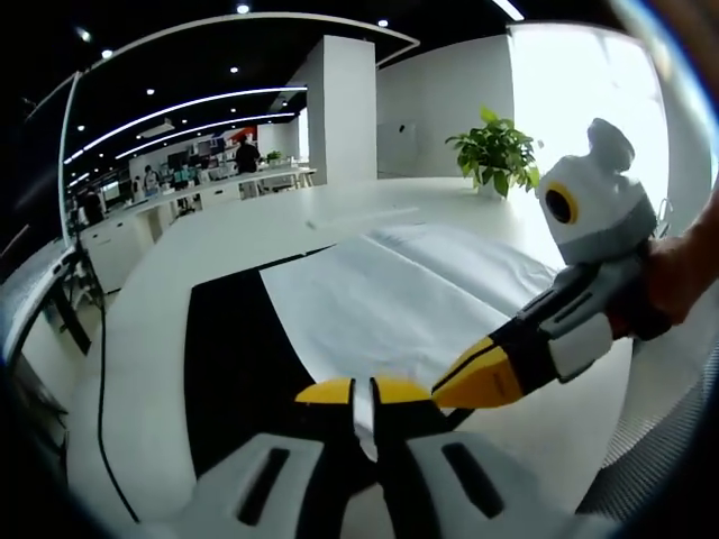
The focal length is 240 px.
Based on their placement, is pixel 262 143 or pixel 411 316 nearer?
pixel 411 316

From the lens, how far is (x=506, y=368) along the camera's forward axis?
8.7 cm

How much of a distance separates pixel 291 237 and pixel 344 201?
320 mm

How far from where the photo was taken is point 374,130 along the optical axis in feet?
8.975

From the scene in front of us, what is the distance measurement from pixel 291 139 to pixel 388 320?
694.0 centimetres

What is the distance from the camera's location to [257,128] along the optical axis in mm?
5147

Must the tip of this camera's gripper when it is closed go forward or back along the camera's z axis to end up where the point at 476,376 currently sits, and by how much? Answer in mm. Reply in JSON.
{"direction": "back", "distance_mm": 20}

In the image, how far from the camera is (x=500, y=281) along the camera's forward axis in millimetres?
261

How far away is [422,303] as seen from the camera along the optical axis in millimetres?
236

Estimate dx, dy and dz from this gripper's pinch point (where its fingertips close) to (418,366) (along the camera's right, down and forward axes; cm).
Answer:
(4.0, 1.7, 5.4)

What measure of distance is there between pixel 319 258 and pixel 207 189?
2.145m

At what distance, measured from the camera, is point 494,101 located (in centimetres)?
183.4

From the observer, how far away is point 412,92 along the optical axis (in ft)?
8.912

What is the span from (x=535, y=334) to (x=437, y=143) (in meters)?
3.222

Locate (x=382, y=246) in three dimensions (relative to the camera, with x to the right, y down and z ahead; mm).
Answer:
(31, -35, 360)

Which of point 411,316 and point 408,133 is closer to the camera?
point 411,316

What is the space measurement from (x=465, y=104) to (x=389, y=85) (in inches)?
62.42

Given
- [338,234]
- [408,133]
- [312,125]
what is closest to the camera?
[338,234]

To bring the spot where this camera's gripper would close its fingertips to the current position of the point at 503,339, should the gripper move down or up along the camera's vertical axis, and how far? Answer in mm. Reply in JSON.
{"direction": "up", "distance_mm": 22}

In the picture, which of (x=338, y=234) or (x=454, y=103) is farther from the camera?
(x=454, y=103)

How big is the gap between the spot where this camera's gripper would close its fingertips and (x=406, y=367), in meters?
0.065

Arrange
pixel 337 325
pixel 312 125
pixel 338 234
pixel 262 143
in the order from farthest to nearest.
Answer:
pixel 262 143 → pixel 312 125 → pixel 338 234 → pixel 337 325

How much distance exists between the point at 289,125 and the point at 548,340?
7.062 meters

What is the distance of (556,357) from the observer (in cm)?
7.2

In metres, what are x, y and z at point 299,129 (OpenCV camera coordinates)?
(-1.689, -3.745, 5.406)

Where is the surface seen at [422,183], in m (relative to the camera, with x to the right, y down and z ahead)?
(0.299, -0.422, 1.089)

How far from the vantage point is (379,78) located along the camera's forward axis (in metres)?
3.148
